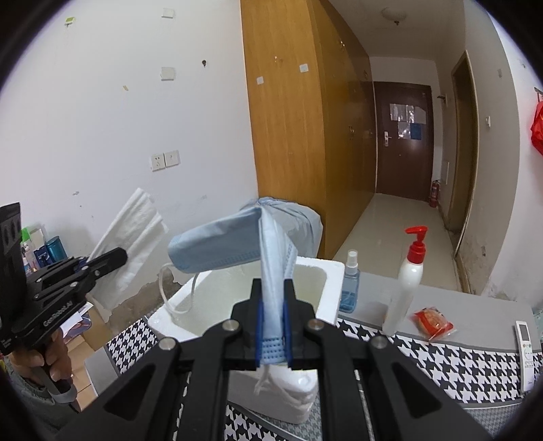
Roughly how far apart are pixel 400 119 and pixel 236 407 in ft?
12.685

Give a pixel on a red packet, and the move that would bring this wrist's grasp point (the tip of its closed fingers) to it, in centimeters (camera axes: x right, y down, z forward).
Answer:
(433, 321), offset (29.4, 12.9, 13.9)

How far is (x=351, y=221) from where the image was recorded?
2.184 metres

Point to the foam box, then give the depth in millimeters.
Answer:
(332,275), 232 millimeters

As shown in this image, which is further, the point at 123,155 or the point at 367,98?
the point at 367,98

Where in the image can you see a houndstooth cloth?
(441, 366)

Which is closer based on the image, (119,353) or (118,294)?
(118,294)

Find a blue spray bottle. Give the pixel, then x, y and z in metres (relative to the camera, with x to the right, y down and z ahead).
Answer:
(349, 285), at (0.139, 0.098, 0.345)

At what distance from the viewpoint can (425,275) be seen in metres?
1.384

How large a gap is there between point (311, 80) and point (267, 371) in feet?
4.694

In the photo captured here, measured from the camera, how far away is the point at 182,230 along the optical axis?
1183mm

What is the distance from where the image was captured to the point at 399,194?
124.63 inches

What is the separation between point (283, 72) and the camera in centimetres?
112.0

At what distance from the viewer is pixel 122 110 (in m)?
0.698

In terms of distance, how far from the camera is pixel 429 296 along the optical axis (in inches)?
13.65

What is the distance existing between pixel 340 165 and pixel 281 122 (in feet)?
1.888

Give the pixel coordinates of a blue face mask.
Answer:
[217,244]

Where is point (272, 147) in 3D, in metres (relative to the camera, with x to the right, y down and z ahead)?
(0.004, -0.617, 1.447)

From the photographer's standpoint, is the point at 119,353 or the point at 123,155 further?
the point at 123,155

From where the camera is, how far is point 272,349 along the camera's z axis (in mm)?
83

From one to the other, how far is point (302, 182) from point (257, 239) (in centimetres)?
136.5

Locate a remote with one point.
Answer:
(525, 342)

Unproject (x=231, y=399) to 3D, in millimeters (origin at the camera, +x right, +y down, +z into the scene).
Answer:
(-54, 222, 204)
